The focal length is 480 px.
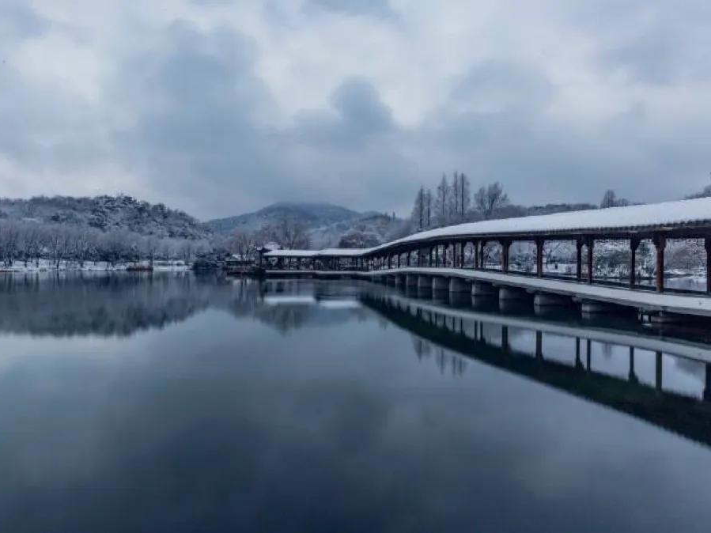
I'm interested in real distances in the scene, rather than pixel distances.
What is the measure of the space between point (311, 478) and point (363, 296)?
82.0 ft

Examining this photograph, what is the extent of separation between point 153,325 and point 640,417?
1501 cm

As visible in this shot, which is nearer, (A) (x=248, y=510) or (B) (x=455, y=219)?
(A) (x=248, y=510)

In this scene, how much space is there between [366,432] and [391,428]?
1.49ft

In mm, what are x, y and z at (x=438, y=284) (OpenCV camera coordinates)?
(5611, 1210, 33028)

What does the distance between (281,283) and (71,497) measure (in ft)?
124

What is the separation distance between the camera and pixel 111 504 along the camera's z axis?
16.0 feet

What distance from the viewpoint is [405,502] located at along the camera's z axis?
5.02 meters

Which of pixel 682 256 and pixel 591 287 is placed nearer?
pixel 591 287

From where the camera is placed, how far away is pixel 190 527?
176 inches

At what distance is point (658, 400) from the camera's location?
8.71 m

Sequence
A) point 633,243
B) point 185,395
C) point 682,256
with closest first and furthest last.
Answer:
point 185,395 < point 633,243 < point 682,256

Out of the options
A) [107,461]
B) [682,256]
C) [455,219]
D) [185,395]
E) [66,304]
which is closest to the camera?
[107,461]

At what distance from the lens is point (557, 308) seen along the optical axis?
68.7ft

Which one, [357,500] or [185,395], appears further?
[185,395]

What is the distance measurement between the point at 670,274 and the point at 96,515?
157 feet

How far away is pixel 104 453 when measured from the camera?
20.0ft

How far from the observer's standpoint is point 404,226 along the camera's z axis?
253 ft

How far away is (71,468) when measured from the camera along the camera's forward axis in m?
5.68

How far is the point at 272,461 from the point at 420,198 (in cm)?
6549

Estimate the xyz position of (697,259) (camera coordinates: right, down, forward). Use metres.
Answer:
(20.84, -0.41, 30.23)

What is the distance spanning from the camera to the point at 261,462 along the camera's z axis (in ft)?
19.4

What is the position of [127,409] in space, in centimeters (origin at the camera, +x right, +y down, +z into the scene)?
(-378, 237, 790)
